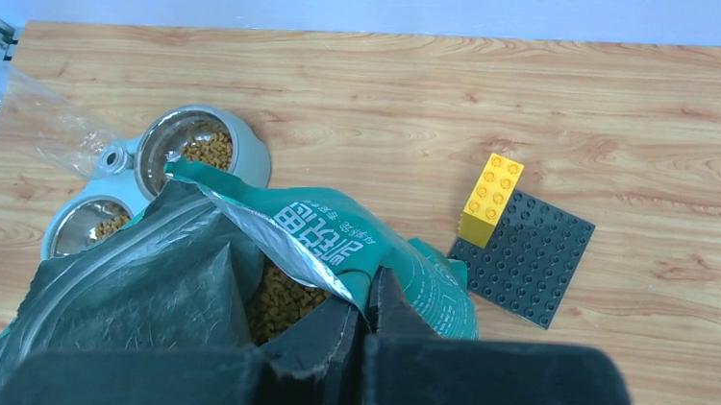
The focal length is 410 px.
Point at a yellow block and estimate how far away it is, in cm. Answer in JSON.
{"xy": [492, 192], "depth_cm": 37.4}
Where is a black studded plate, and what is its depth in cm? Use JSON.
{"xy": [523, 266], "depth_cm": 45.2}
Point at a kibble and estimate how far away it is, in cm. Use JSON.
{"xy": [209, 151], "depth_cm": 52.2}
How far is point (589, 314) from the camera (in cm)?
43.9
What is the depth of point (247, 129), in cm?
50.9
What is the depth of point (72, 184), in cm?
56.7
